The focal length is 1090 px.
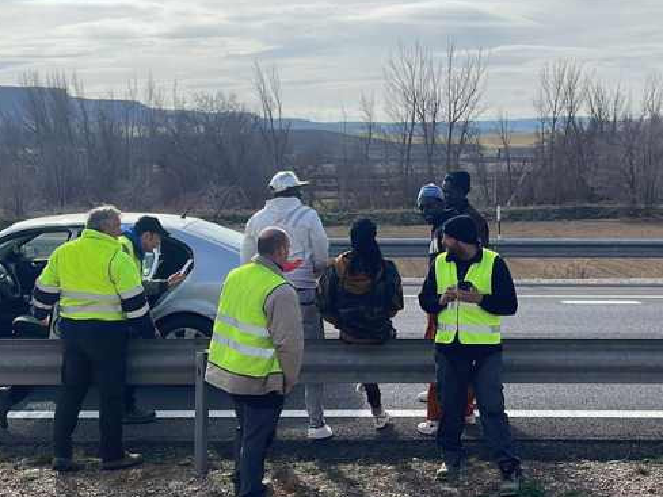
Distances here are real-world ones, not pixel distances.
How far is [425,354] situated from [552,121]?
58645mm

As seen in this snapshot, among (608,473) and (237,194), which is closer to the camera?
(608,473)

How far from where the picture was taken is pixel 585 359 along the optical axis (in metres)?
6.93

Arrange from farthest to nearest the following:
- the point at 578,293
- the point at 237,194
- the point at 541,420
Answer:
the point at 237,194
the point at 578,293
the point at 541,420

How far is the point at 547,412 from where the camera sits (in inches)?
324

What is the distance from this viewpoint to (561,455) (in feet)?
22.9

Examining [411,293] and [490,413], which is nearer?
[490,413]

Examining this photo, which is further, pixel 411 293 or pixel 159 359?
pixel 411 293

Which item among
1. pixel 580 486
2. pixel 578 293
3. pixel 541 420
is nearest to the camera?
pixel 580 486

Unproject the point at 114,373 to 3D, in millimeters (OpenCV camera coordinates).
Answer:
(-1356, 786, 6965)

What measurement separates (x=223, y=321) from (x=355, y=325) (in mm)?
1164

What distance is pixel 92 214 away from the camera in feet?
23.1

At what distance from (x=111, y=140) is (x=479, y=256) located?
62.1 metres

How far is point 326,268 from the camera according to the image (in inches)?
299

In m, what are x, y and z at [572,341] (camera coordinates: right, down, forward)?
(1.57, 0.61, 6.98)

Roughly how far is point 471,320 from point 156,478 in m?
2.14

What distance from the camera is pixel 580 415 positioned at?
8.13 meters

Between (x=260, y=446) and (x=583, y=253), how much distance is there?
13.6 m

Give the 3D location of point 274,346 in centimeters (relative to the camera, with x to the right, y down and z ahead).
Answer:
(-31, 53, 598)

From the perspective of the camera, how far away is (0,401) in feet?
25.3

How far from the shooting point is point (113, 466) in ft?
22.6

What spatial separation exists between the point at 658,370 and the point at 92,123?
209ft

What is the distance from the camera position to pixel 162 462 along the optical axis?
7018mm
